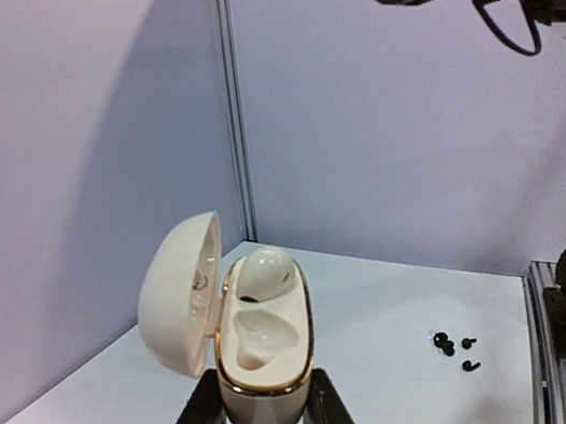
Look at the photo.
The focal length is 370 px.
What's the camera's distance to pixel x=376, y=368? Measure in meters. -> 0.526 m
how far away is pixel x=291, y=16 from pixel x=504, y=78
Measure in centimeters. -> 48.7 cm
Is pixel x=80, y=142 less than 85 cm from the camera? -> yes
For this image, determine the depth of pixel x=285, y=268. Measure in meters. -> 0.096 m
